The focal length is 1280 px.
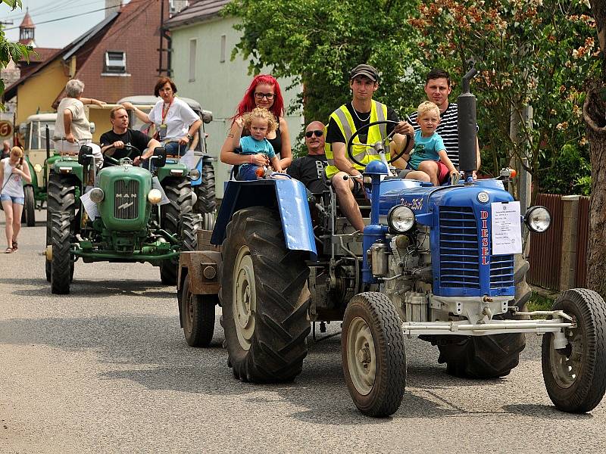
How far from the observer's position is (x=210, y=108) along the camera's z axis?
50.3 meters

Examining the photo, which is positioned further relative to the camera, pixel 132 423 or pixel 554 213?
pixel 554 213

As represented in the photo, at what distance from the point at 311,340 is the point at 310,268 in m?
2.03

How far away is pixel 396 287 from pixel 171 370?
210cm

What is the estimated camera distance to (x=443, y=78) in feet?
33.3

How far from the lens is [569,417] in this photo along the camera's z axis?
7477 millimetres

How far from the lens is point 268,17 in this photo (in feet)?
91.0

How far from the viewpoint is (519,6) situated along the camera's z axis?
1562 centimetres

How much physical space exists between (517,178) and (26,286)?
6591 millimetres

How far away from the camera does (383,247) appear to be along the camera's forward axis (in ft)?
26.5

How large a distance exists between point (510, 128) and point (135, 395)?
9.29 m

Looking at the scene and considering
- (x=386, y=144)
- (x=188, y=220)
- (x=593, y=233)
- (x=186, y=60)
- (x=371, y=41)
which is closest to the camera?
(x=386, y=144)

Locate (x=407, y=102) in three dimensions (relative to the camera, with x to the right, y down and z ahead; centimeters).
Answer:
(204, -244, 2506)

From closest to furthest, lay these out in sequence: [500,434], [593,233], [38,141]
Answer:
[500,434], [593,233], [38,141]

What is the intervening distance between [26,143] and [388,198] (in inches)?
1042

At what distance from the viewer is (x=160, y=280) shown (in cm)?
1623

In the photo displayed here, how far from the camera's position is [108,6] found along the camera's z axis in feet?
239

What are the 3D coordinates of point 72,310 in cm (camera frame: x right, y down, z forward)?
(-232, 84, 1288)

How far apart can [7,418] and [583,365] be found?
131 inches

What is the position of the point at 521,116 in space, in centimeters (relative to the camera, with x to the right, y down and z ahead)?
(275, -139, 1611)

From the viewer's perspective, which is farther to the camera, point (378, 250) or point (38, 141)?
point (38, 141)

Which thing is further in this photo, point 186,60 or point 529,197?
point 186,60

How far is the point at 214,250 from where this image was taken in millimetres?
10953
